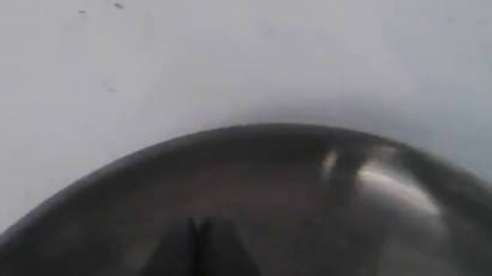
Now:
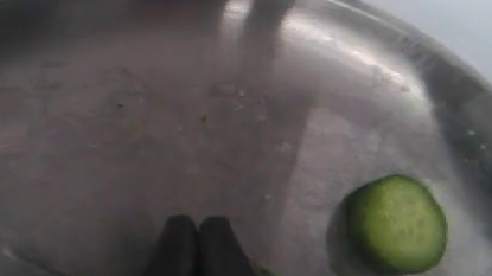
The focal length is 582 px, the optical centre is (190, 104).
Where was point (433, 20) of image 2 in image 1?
[490, 165]
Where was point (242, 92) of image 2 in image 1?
[327, 224]
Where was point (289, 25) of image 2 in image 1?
[365, 169]
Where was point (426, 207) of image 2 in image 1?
out of view
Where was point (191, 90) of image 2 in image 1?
[287, 222]
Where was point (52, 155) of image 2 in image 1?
hidden
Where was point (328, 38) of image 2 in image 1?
[398, 180]
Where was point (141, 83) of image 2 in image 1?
[248, 216]
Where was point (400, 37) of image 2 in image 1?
[460, 179]
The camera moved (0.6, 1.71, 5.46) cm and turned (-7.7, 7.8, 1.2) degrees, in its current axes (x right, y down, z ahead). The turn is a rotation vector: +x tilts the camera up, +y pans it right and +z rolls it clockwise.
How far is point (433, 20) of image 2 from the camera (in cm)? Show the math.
In image 1: (490, 165)
Lens distortion: small
Corrected for the turn = (490, 165) rotated by (7.7, -7.8, -1.2) degrees = (395, 80)
Disparity in y = 80 - 20 = 60 px
Pixels from centre = 80 - 104 = -24 px
Depth = (focal length * move down - pixels from centre * move ahead) / disparity = (582 * 1.71 - (-24) * 5.46) / 60 = (995.22 - (-131.04)) / 60 = 1126.26 / 60 = 18.8 cm
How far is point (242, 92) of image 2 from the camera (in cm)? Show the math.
In image 1: (327, 224)
Lens distortion: small
Corrected for the turn = (327, 224) rotated by (7.7, -7.8, -1.2) degrees = (245, 140)
Disparity in y = 140 - 92 = 48 px
Pixels from centre = 140 - 104 = 36 px
Depth = (focal length * move down - pixels from centre * move ahead) / disparity = (582 * 1.71 - 36 * 5.46) / 48 = (995.22 - 196.56) / 48 = 798.66 / 48 = 16.6 cm
